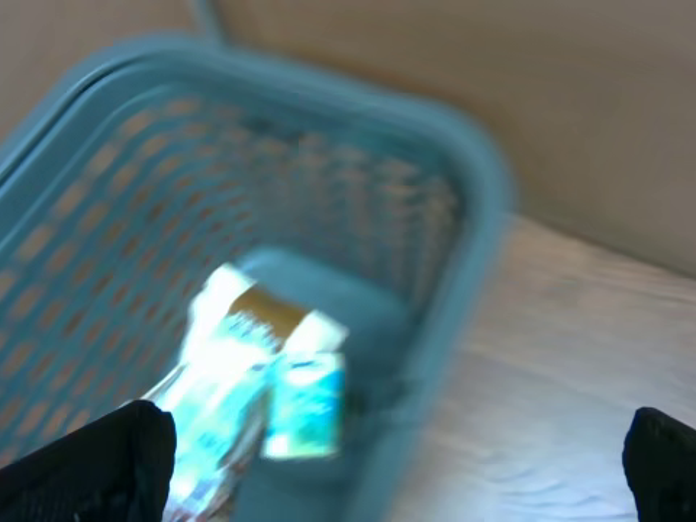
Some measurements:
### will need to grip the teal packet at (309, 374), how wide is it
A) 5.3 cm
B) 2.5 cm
A) 5.3 cm

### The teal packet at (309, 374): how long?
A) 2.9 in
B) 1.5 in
A) 2.9 in

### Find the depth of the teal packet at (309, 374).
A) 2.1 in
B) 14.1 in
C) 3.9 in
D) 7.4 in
B) 14.1 in

